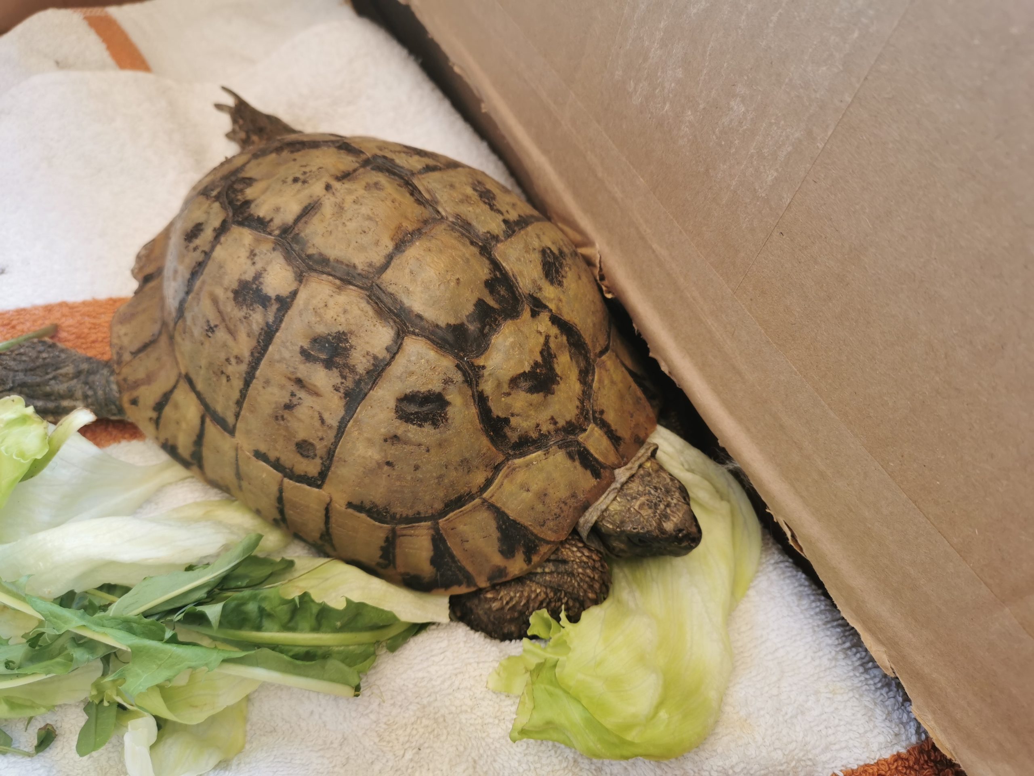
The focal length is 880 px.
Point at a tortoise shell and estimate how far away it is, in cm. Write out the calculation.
Pixel: (381, 358)
Edges: (145, 246), (612, 474)
Apparent span = sqrt((612 - 145)**2 + (474 - 246)**2) = 520 px
True span ~ 16.5 cm
Depth = focal length * true span / apparent span = 880 * 16.5 / 520 = 27.9 cm
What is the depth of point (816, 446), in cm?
25.1
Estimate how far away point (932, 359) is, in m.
0.21
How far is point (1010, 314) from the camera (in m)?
0.20
